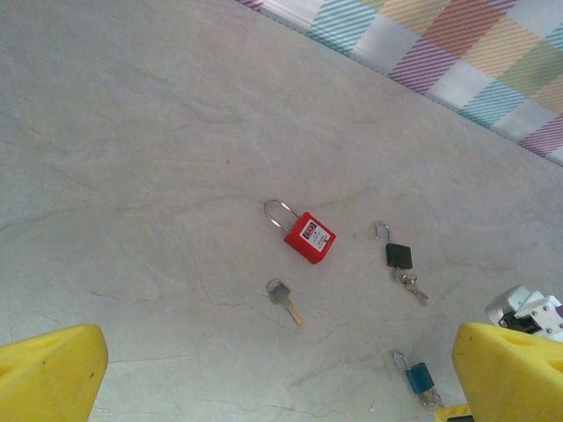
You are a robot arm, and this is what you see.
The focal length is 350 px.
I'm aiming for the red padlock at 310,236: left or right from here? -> right
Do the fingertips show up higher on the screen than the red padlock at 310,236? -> no
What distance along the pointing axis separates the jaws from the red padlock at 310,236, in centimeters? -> 26.0
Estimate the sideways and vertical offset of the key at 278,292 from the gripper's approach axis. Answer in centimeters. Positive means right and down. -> [0.2, 15.7]
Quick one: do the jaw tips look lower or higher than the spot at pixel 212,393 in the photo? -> higher
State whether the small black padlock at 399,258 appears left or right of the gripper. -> right
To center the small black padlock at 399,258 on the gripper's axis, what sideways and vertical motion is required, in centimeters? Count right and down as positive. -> [15.5, 17.0]
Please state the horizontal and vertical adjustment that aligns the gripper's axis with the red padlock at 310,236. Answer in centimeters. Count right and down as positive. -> [3.7, 11.8]
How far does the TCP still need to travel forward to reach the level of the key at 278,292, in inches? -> 8.5
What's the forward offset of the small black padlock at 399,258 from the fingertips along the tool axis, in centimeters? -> 29.4
